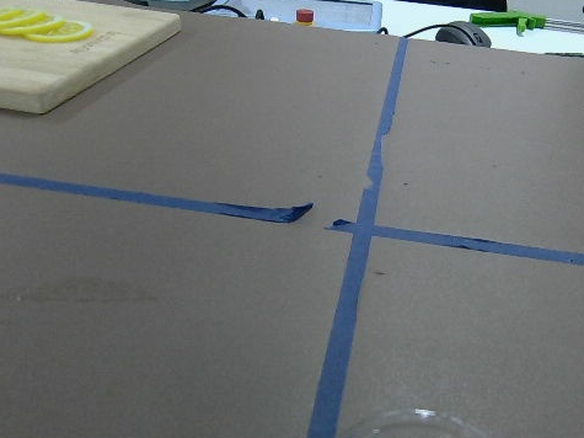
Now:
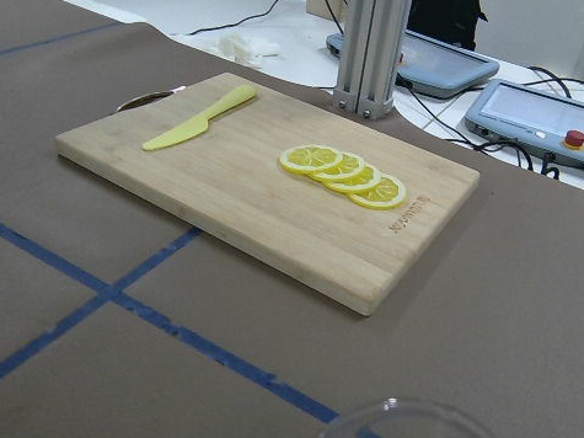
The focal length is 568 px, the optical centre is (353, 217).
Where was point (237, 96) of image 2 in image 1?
out of view
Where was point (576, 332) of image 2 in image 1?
[263, 98]
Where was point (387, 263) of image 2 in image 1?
[62, 70]
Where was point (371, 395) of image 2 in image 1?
[39, 158]
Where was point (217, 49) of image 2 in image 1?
out of view
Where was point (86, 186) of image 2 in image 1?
out of view
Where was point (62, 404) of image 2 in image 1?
out of view
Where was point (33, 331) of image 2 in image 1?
out of view
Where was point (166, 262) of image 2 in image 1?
out of view
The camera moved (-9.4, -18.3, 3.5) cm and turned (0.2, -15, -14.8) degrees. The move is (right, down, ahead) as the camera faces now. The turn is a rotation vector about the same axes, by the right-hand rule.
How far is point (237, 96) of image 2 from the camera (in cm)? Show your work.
Same point in image 1: out of view, so can't triangulate
Estimated depth ≈ 62.2 cm
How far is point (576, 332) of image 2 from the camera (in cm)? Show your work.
Same point in image 1: (263, 98)
Lens distortion: small
With the camera's turn undone = (263, 98) rotated by (-0.2, 15, 14.8) degrees = (444, 100)
Disparity in y = 100 − 332 = -232 px
Pixels from centre = 100 − 217 = -117 px
Depth = (focal length × move down − pixels from centre × move ahead) / disparity = (568 × (-18.3) − (-117) × 3.5) / (-232) = (-10394.4 − (-409.5)) / (-232) = -9984.9 / (-232) = 43.0 cm
